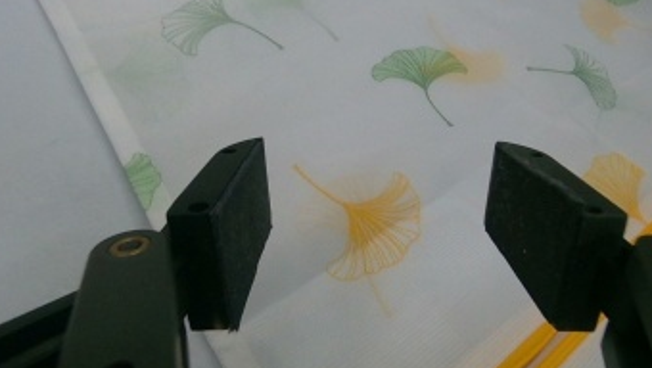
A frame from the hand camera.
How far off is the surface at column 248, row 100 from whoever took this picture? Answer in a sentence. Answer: The camera is separated from the surface at column 248, row 100 by 20.1 centimeters.
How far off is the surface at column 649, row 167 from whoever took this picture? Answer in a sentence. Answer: The camera is separated from the surface at column 649, row 167 by 21.4 centimeters.
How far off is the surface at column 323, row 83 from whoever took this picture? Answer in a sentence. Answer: The camera is separated from the surface at column 323, row 83 by 21.4 centimeters.
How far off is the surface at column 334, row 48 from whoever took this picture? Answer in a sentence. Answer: The camera is separated from the surface at column 334, row 48 by 23.0 centimeters.
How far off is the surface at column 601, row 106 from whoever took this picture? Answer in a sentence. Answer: The camera is separated from the surface at column 601, row 106 by 23.3 centimeters.
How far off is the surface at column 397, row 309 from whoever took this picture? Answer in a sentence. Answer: The camera is separated from the surface at column 397, row 309 by 15.7 centimeters.
